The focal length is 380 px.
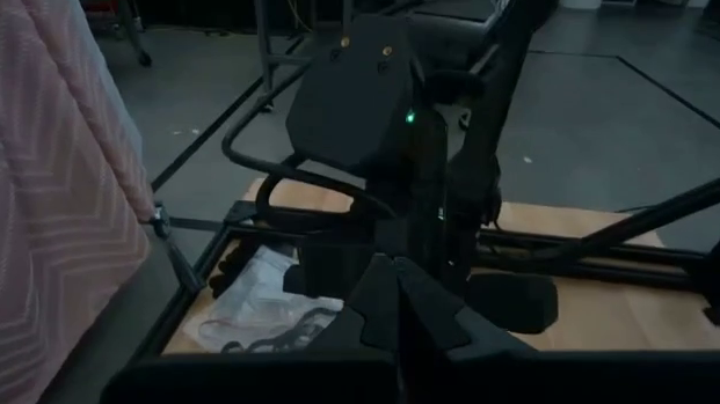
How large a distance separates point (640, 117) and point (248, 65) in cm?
344.6

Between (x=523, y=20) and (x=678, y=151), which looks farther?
(x=678, y=151)

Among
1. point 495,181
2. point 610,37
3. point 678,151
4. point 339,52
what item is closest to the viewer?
point 339,52

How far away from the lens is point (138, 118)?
8.660 feet

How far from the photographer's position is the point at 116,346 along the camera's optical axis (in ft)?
3.806

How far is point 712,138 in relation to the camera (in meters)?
2.704

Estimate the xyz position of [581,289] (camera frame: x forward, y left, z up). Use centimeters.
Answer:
(54.3, -32.5, -13.0)

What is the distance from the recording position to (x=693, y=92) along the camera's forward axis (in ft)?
10.891

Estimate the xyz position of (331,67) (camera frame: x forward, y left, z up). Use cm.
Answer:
(19.1, 1.5, 6.8)

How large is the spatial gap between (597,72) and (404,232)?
4675 mm

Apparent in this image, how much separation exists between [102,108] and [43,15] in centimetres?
24.2

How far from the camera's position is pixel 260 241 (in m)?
0.584

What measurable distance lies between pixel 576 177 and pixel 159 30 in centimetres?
480.3

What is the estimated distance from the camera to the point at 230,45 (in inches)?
161.63

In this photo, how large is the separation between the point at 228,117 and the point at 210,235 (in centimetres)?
128.8

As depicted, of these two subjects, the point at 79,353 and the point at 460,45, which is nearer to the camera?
the point at 460,45

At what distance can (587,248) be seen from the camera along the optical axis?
21.09 inches

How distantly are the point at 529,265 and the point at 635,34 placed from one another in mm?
6066

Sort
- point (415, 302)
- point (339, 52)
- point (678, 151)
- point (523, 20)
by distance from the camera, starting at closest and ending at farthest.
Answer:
point (415, 302)
point (339, 52)
point (523, 20)
point (678, 151)

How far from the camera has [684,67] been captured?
3874 mm

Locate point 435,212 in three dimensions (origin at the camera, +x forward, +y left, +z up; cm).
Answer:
(24.0, -4.8, -0.7)

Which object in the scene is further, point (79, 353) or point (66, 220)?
point (79, 353)

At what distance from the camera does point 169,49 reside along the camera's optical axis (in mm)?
3984
